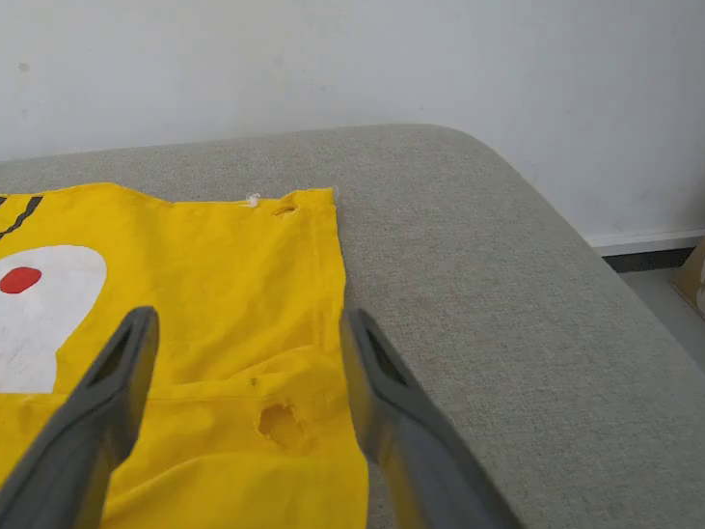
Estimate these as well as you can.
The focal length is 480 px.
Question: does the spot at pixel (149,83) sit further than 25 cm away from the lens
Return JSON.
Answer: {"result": true}

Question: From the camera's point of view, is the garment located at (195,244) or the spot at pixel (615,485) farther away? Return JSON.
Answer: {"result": "garment located at (195,244)"}

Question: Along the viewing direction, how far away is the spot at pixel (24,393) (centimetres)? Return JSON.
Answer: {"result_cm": 19.2}

